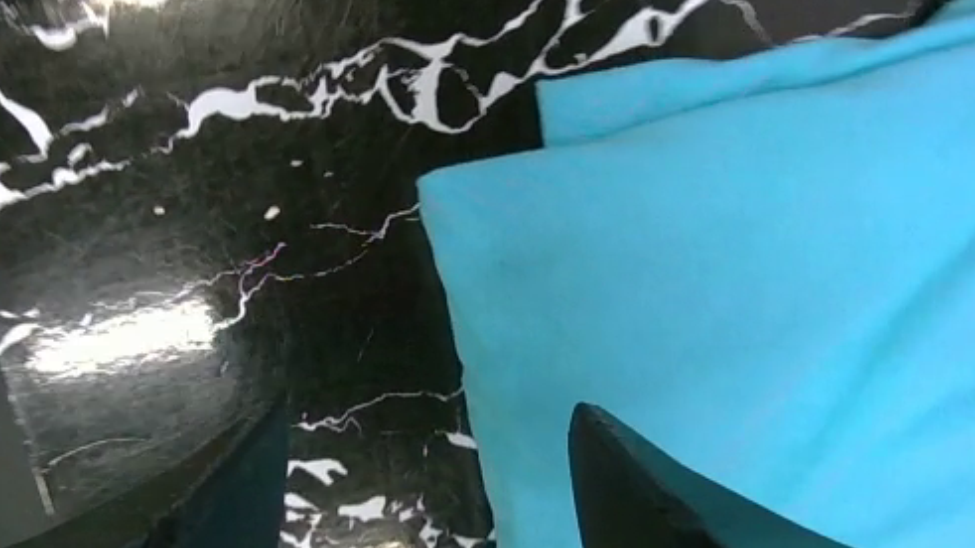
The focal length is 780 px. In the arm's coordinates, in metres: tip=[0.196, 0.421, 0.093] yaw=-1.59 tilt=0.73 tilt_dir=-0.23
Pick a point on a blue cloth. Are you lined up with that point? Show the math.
Blue cloth: pixel (787, 255)
Where the gripper would land if lowered vertically: (378, 344)
Error right in the image ≈ 0.112 m
Error up in the image ≈ 0.026 m
Image right, in the arm's axes = (cos(yaw), sin(yaw)) = (cos(-1.59), sin(-1.59)) = (-0.019, -1.000)
Image up, in the arm's axes = (-sin(yaw), cos(yaw)) = (1.000, -0.019)
Move = error right * image right + error up * image up = 0.112 * (-0.019, -1.000) + 0.026 * (1.000, -0.019) = (0.024, -0.112) m
New position = tip + move = (0.196, 0.421) + (0.024, -0.112) = (0.220, 0.309) m
Distance to move = sqrt(0.024^2 + (-0.112)^2) = 0.115 m
Lined up (within 0.02 m)? 0.115 >= 0.02, so no
